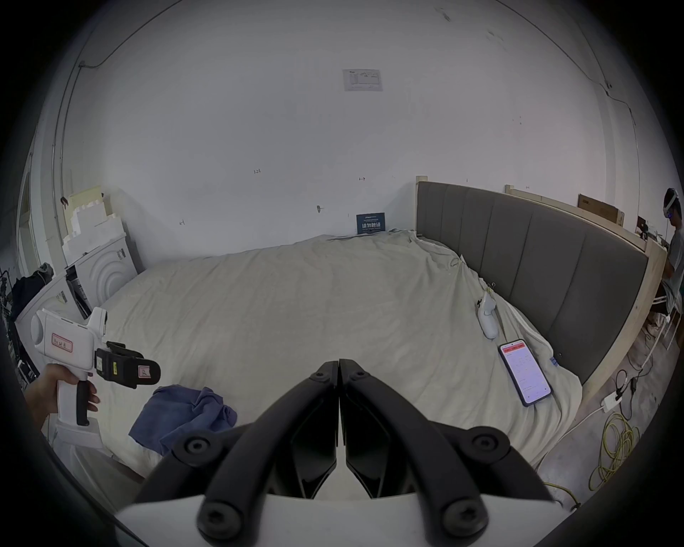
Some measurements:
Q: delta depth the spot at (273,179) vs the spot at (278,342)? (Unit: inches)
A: approx. 23.2 in
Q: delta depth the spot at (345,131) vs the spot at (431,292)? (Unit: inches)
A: approx. 15.9 in
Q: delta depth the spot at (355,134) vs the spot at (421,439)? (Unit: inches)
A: approx. 36.7 in
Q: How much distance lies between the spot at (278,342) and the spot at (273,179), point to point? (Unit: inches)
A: approx. 37.8 in
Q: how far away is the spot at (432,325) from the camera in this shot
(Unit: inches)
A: approx. 17.8 in
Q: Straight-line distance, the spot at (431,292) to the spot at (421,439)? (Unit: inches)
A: approx. 22.4 in
